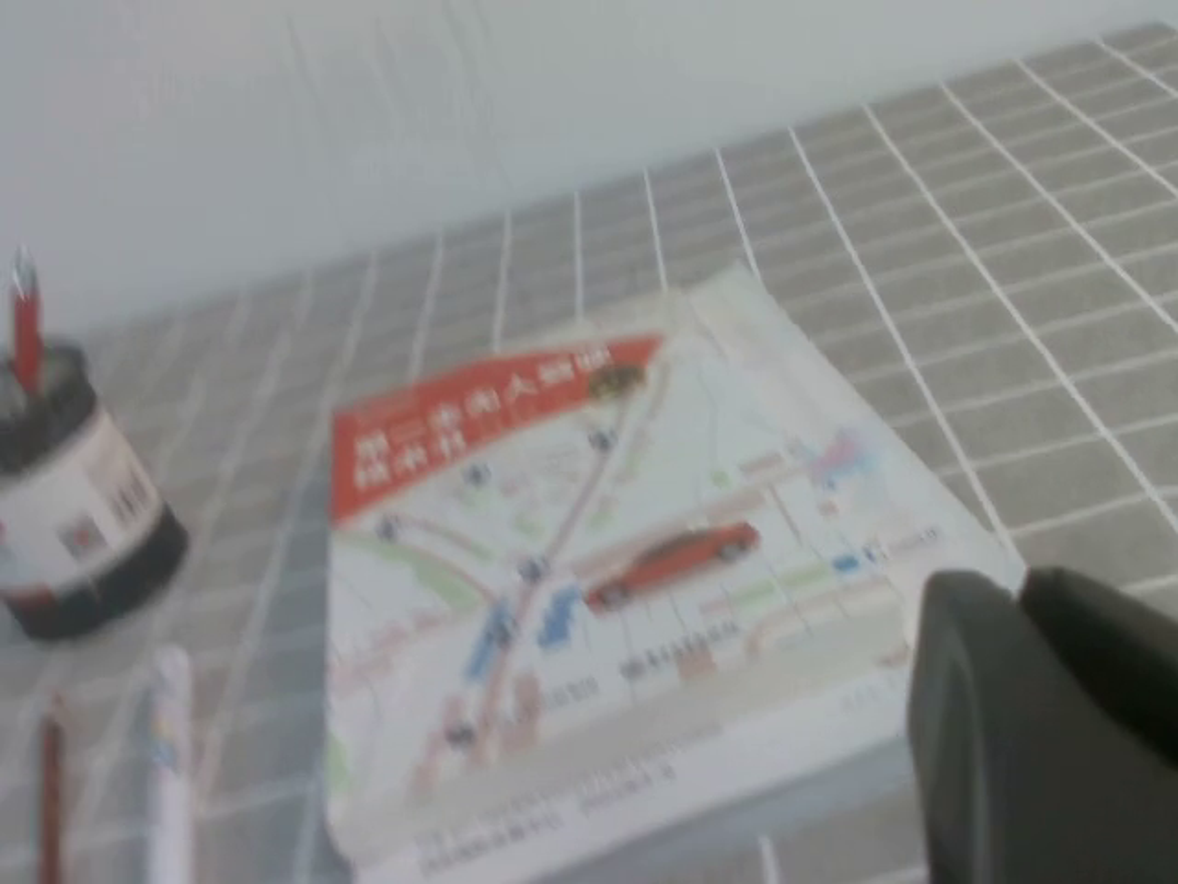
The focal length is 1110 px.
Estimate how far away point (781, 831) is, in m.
0.303
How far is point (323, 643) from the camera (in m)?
0.436
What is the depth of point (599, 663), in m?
0.328
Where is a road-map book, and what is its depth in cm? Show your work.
Position in the image: (635, 544)
Endpoints: (327, 685), (920, 461)
Apparent size = sqrt((920 - 327)**2 + (685 - 461)**2) = 634 px
True size ~ 21.1 cm
Depth = focal length * true size / apparent size = 1110 * 21.1 / 634 = 36.9 cm
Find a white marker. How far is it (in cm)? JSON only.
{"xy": [170, 851], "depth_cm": 35.6}
